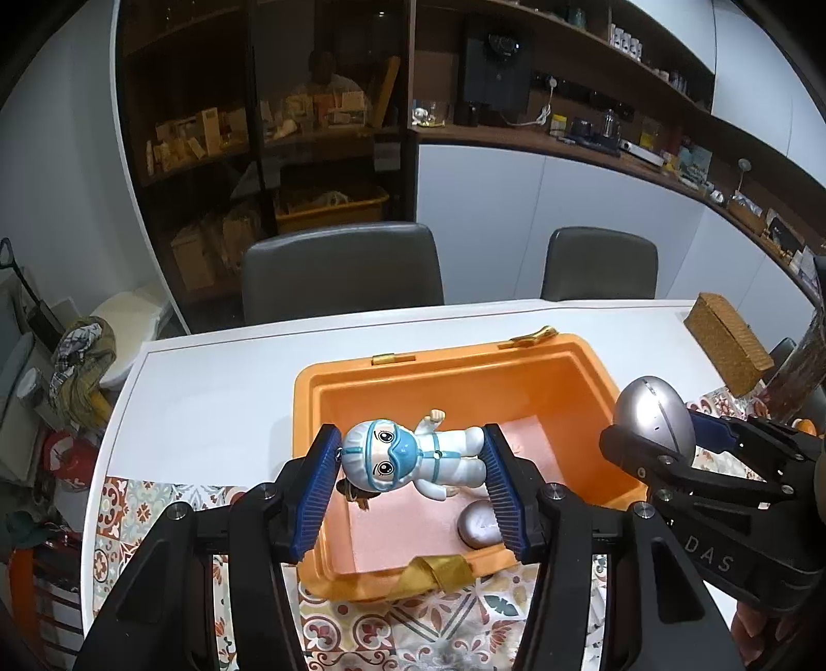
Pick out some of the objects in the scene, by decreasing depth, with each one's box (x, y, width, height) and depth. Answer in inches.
brown wicker basket: [276, 184, 113, 50]; 35.9 in
dark gray chair: [541, 227, 117, 74]; 22.9 in
dark gray chair: [242, 222, 202, 103]; 22.2 in
orange plastic bin: [293, 334, 352, 267]; 13.9 in

